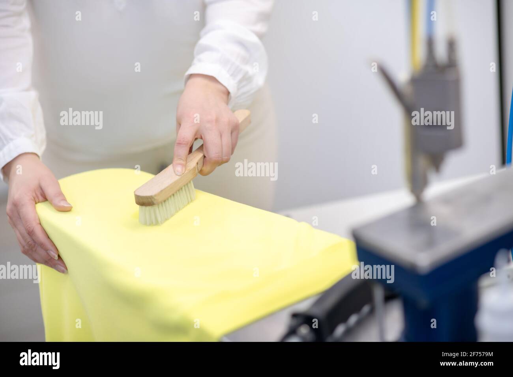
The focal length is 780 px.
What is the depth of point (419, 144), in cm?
73.9
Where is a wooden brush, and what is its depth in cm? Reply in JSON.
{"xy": [174, 185], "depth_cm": 106.9}
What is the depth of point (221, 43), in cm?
130.4
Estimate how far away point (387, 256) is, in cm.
74.7
